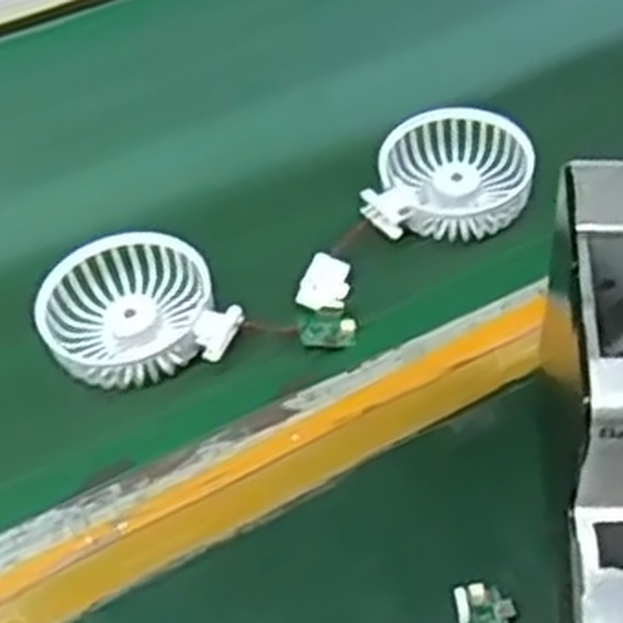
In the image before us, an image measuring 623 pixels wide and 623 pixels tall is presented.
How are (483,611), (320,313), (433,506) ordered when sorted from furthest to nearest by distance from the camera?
(320,313), (433,506), (483,611)

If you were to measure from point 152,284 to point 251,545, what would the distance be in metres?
0.165

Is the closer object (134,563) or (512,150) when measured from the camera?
(134,563)

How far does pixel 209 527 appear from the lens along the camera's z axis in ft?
1.692

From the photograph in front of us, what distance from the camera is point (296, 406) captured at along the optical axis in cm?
55.1

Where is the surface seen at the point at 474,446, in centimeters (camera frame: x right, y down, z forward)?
(8.0, 6.7, 52.6)

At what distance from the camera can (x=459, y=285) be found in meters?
0.636

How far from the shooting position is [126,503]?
1.725ft

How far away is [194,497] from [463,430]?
0.134m

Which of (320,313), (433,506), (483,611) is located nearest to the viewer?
(483,611)

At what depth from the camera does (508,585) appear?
1.571 ft

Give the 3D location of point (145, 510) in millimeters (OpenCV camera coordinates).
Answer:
(-78, 94, 522)

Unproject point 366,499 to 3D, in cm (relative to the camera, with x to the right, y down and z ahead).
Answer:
(2.7, 8.9, 51.4)

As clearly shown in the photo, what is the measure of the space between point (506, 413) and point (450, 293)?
12.2cm

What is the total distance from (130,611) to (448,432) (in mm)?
170

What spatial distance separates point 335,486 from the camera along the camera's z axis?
1.703 ft

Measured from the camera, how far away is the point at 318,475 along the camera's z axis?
0.524 metres

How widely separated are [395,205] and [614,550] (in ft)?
0.846

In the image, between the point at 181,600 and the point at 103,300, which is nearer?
the point at 181,600

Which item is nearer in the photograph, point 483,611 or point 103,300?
point 483,611

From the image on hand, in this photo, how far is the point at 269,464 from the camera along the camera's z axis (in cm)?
53.0

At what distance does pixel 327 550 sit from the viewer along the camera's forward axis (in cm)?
50.0

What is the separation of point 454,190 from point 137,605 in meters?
0.288
